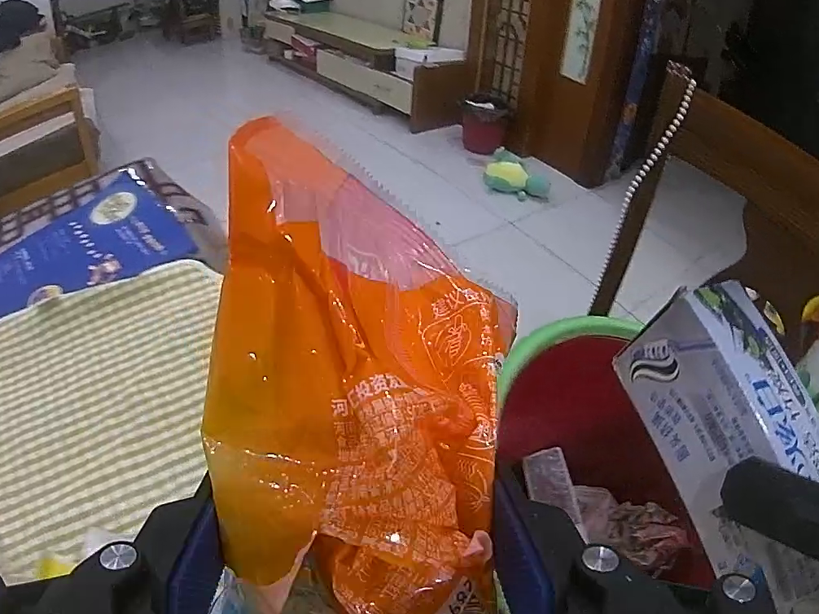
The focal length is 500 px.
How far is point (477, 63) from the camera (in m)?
2.18
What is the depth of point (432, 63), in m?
2.16
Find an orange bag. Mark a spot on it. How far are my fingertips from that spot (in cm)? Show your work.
Where the fingertips would meet: pixel (358, 469), depth ≈ 13.1 cm
Orange bag: pixel (351, 374), depth ≈ 8.8 cm
Ahead = object depth - fingertip depth = 8.8 - 13.1 = -4.3 cm
Right of the fingertips ≈ -0.1 cm
Down from the fingertips ≈ -2.8 cm
Total distance = √(ahead² + right² + down²) = √((-4.3)² + (-0.1)² + (-2.8)²) = 5.1 cm
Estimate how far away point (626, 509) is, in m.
0.38
